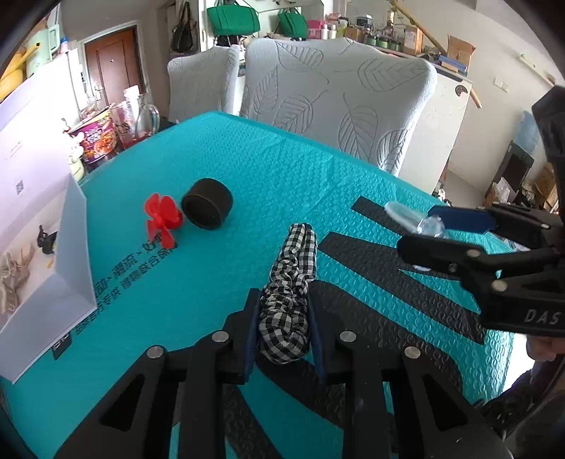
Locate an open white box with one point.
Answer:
[76, 247]

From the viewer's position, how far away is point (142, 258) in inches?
6.60

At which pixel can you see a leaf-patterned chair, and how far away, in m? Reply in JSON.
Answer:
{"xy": [335, 106], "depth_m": 0.371}

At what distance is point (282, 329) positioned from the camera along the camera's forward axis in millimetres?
91

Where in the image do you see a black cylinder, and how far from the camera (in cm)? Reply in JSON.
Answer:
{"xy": [208, 207], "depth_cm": 16.7}

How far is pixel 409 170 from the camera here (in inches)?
48.11

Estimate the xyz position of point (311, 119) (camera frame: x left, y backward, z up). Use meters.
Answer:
(-0.064, -0.405, 0.251)

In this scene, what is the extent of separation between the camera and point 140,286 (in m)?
0.15

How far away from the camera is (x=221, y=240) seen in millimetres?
181

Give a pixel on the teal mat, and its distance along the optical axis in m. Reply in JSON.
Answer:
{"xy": [247, 159], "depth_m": 0.265}

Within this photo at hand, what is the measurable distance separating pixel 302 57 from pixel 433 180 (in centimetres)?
126.4

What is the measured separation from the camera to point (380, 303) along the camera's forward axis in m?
0.14

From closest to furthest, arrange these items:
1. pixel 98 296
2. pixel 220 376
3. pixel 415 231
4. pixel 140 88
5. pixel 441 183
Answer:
pixel 220 376 → pixel 415 231 → pixel 98 296 → pixel 441 183 → pixel 140 88

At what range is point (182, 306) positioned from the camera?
14.1 centimetres

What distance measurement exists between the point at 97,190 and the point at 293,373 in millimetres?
356

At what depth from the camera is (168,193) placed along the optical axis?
0.740 feet

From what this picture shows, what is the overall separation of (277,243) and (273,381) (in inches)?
4.24

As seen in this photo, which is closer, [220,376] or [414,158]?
[220,376]

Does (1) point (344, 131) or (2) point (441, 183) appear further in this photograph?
(2) point (441, 183)

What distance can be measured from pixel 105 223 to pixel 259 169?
204 millimetres

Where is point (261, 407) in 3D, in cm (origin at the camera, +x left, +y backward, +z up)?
(1.2, -9.9, -9.9)
